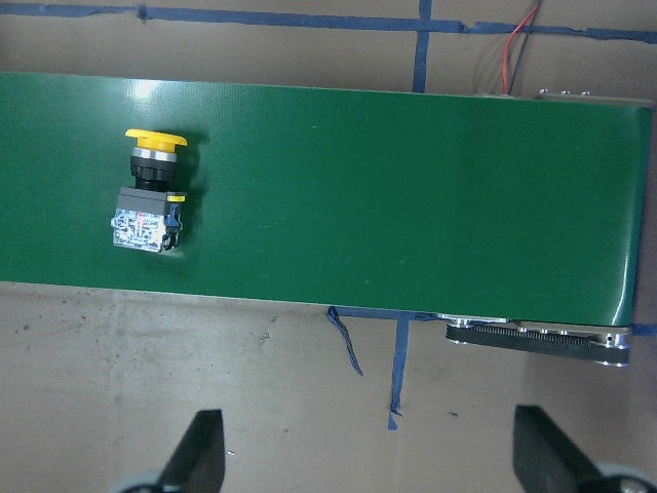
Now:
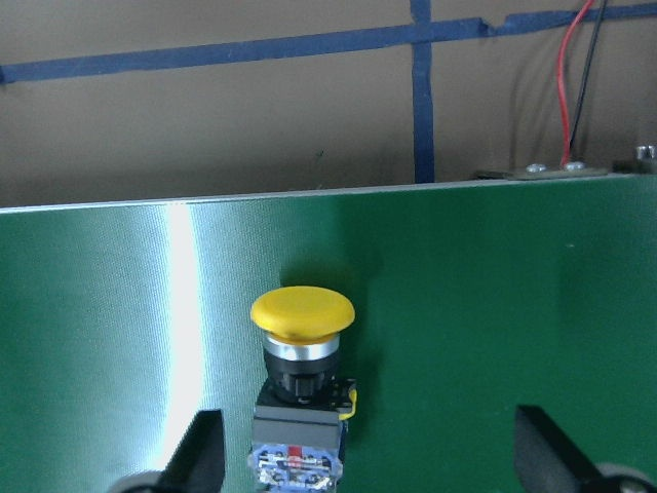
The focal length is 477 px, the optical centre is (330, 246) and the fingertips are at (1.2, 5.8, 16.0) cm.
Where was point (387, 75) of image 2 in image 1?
[399, 47]
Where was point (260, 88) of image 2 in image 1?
[317, 44]
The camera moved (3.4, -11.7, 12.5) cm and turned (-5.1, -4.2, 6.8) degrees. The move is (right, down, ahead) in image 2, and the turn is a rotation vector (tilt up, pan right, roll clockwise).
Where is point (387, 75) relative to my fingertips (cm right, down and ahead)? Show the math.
In image 1: (399, 47)
Lens distortion: small
Without the rotation = (399, 47) rotated by (5.1, 4.2, -6.8) degrees = (411, -17)
Disparity in y = -17 − 75 = -92 px
Pixels from centre = -17 − 246 = -263 px
Depth = (focal length × move down − pixels from centre × move ahead) / disparity = (477 × (-11.7) − (-263) × 12.5) / (-92) = (-5580.9 − (-3287.5)) / (-92) = -2293.4 / (-92) = 24.9 cm
Right of the camera = (x − centre x) × depth / focal length = (387 − 330) × 24.9 / 477 = 3.0 cm
Down from the camera = (y − centre y) × depth / focal length = (75 − 246) × 24.9 / 477 = -8.9 cm
Offset = (right, down, depth) − fingertips = (3.0, -8.9, 24.9) − (1.2, 5.8, 16.0) = (1.8, -14.7, 8.9) cm
Between the fingers? no
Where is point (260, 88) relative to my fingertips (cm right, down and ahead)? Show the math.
In image 1: (317, 44)
Lens distortion: small
Without the rotation = (317, 44) rotated by (5.1, 4.2, -6.8) degrees = (325, -7)
Disparity in y = -7 − 88 = -95 px
Pixels from centre = -7 − 246 = -253 px
Depth = (focal length × move down − pixels from centre × move ahead) / disparity = (477 × (-11.7) − (-253) × 12.5) / (-95) = (-5580.9 − (-3162.5)) / (-95) = -2418.4 / (-95) = 25.5 cm
Right of the camera = (x − centre x) × depth / focal length = (260 − 330) × 25.5 / 477 = -3.7 cm
Down from the camera = (y − centre y) × depth / focal length = (88 − 246) × 25.5 / 477 = -8.4 cm
Offset = (right, down, depth) − fingertips = (-3.7, -8.4, 25.5) − (1.2, 5.8, 16.0) = (-4.9, -14.2, 9.5) cm
Between the fingers? no
